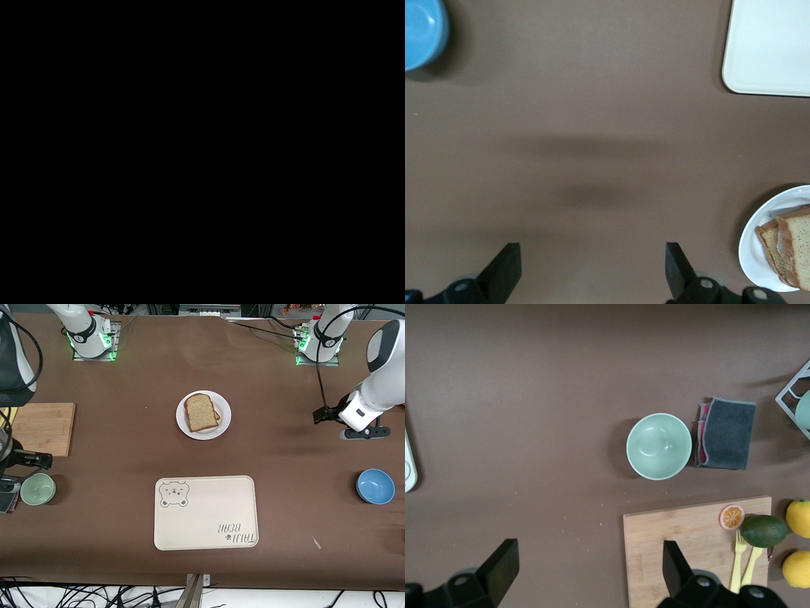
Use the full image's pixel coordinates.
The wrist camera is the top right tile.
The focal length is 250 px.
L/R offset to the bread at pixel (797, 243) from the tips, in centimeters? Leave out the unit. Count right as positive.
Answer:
32.0
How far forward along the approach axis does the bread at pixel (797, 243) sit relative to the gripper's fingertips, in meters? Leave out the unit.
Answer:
0.228
